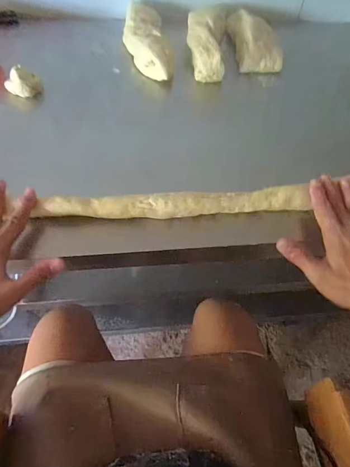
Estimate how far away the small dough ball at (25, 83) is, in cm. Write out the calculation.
Edges: (9, 74), (42, 94)
True span ~ 6.8 cm
Span in pixels = sqrt((42 - 9)**2 + (94 - 74)**2) = 39 px
Focal length ~ 330 px
Depth = focal length * true span / span in pixels = 330 * 6.8 / 39 = 57.5 cm
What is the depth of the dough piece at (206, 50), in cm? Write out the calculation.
Edges: (205, 8), (204, 83)
True span ~ 14.8 cm
Span in pixels = sqrt((205 - 204)**2 + (83 - 8)**2) = 75 px
Depth = focal length * true span / span in pixels = 330 * 14.8 / 75 = 65.1 cm
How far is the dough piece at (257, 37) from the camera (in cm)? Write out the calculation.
Edges: (241, 8), (262, 73)
True span ~ 14.2 cm
Span in pixels = sqrt((262 - 241)**2 + (73 - 8)**2) = 68 px
Depth = focal length * true span / span in pixels = 330 * 14.2 / 68 = 68.9 cm
